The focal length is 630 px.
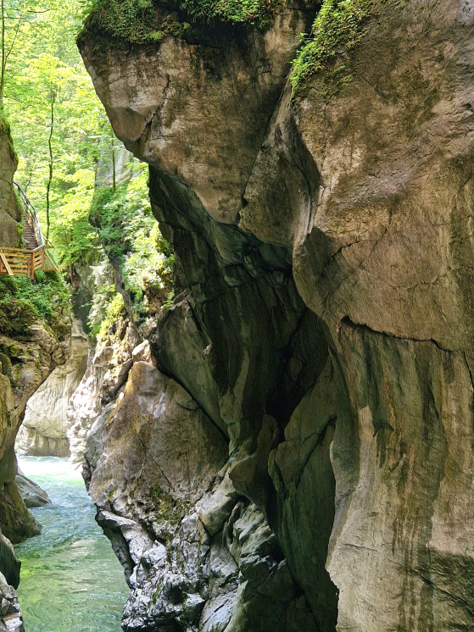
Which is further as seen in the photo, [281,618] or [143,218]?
[143,218]

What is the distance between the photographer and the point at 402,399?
19.7 ft

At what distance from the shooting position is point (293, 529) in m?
9.12

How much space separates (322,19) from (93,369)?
2249 centimetres

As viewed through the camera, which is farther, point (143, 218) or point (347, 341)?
point (143, 218)

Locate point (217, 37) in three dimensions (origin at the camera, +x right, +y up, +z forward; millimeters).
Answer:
(-249, 3475, 8034)

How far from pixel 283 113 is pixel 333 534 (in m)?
4.58

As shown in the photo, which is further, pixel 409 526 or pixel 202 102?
pixel 202 102

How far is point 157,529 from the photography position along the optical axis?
15.0 m

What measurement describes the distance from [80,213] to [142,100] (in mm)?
19418

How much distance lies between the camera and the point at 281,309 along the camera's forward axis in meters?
10.2

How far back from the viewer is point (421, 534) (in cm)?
554

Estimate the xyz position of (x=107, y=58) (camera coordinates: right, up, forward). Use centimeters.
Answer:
(-171, 338, 839)

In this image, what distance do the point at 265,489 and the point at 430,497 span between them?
5296mm

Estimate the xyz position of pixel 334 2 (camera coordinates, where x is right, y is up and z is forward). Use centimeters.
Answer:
(99, 318, 658)

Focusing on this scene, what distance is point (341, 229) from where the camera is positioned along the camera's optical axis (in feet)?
19.7

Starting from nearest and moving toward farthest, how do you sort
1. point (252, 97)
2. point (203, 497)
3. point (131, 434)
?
point (252, 97) → point (203, 497) → point (131, 434)

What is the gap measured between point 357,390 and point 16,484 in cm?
1820

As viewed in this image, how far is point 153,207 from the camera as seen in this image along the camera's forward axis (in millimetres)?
11553

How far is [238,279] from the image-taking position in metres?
10.4

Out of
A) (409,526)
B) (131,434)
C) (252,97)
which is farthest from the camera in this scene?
(131,434)

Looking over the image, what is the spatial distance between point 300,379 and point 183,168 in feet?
13.6

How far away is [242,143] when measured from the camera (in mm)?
8118
